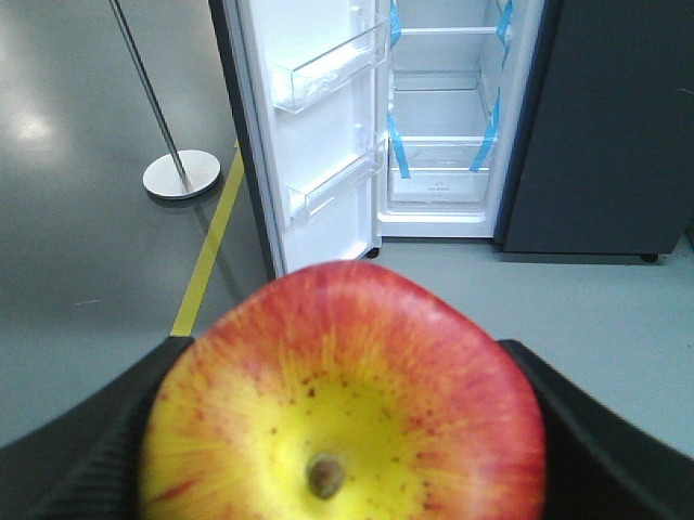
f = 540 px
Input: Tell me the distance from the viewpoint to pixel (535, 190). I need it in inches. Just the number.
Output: 56
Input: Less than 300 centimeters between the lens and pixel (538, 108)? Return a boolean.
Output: True
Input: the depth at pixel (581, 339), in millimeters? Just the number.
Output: 1383
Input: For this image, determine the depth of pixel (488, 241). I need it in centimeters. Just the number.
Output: 166
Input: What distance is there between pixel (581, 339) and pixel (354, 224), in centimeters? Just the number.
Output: 66
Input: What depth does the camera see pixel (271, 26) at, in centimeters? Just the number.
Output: 91
